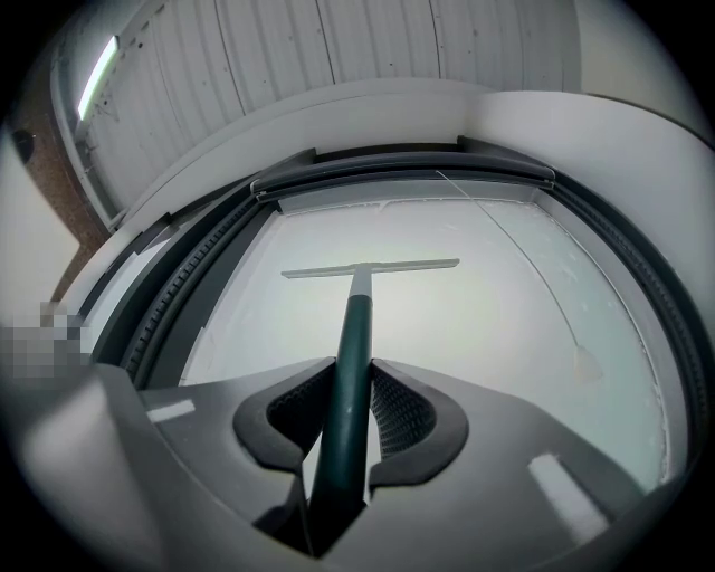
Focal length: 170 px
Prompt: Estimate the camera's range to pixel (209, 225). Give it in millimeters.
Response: 256 millimeters

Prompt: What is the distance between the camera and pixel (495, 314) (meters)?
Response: 0.165 meters

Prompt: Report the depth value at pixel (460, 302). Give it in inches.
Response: 7.3 inches

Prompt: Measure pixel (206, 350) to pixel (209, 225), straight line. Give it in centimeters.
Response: 23.0 centimeters

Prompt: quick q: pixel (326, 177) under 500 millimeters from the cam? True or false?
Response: true

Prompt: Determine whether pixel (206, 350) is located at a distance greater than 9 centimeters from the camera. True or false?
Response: true

